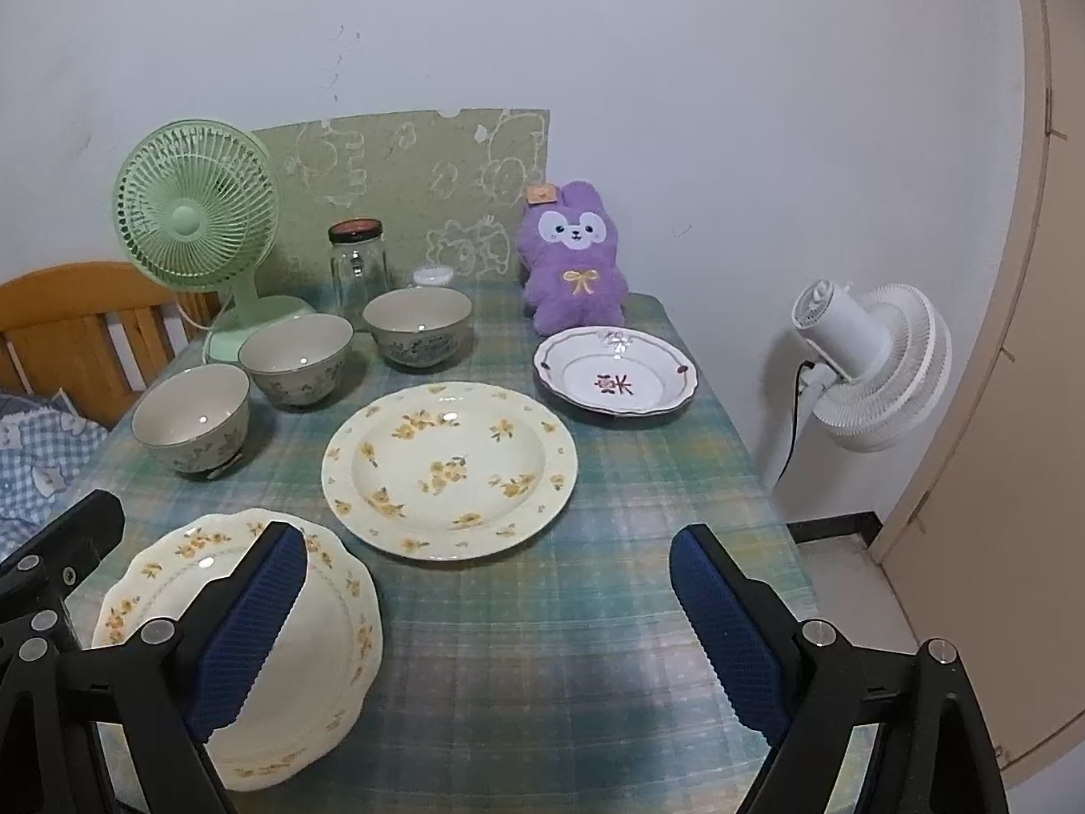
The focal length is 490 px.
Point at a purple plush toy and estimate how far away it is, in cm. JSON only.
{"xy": [568, 240], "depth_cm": 60.0}
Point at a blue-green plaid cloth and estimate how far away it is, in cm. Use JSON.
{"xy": [546, 727], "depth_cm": 23.8}
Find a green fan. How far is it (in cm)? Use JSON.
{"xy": [194, 193], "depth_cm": 43.2}
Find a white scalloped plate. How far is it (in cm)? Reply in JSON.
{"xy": [603, 370], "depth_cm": 54.3}
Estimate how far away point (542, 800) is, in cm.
19.9
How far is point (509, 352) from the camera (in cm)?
59.1
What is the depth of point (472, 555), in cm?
31.2
